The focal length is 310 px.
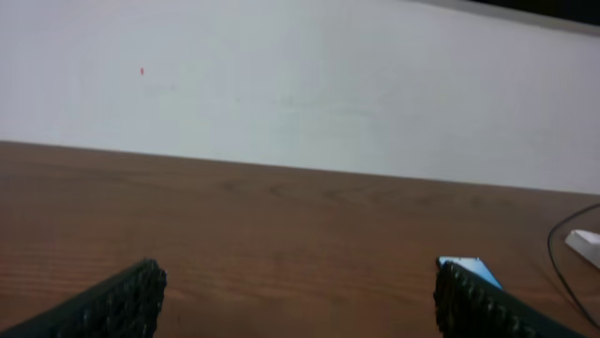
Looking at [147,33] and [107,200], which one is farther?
[147,33]

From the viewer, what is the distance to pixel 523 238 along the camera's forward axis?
1.837 feet

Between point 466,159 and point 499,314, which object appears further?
point 466,159

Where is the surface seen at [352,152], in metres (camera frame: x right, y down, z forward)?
(0.110, -0.038, 0.674)

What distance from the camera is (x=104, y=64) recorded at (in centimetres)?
53.4

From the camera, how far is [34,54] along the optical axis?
51.3 centimetres

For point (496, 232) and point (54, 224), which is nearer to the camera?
point (54, 224)

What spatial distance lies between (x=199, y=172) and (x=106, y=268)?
0.260m

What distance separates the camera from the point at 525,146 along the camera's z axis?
0.727 metres

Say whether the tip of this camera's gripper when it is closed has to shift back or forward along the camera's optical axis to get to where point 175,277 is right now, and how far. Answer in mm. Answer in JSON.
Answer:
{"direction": "forward", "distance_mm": 268}

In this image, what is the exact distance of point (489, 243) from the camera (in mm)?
531

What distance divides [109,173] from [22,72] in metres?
0.227

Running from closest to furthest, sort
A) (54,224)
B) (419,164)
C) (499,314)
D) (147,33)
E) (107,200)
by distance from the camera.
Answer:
(499,314), (54,224), (107,200), (147,33), (419,164)

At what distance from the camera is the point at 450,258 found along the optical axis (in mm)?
473

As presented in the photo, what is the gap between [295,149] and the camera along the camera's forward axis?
65.4cm

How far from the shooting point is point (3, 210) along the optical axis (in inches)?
16.23

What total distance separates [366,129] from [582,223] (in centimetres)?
51.3

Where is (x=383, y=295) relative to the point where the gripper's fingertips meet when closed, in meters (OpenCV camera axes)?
(0.106, 0.128, 0.295)

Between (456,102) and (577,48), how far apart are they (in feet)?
0.886

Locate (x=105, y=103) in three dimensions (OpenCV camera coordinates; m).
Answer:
(-0.367, -0.123, 0.563)

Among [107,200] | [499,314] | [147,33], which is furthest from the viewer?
[147,33]

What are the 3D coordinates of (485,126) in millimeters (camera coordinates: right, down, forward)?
(415, -98, 686)

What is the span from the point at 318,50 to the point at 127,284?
0.558 metres

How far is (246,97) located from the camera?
0.591m

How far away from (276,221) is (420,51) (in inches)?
16.88

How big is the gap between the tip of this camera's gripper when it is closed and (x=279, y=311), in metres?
0.282

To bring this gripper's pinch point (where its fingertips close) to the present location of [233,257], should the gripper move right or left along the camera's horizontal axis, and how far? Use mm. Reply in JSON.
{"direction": "left", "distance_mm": 90}
